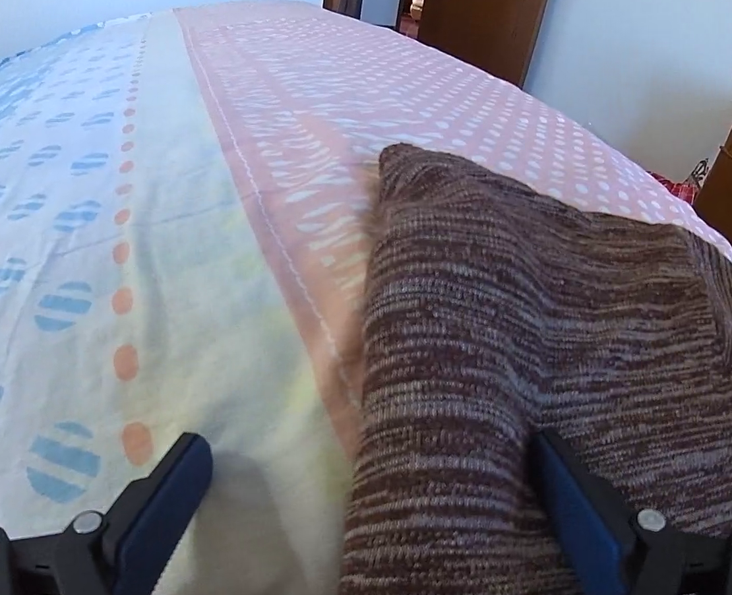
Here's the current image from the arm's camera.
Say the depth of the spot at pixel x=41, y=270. 5.9 in
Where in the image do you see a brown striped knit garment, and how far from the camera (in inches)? x=543, y=377, 4.2 in
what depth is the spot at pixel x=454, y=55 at 84.1 in
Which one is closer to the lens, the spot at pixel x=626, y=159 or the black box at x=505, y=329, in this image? black box not found
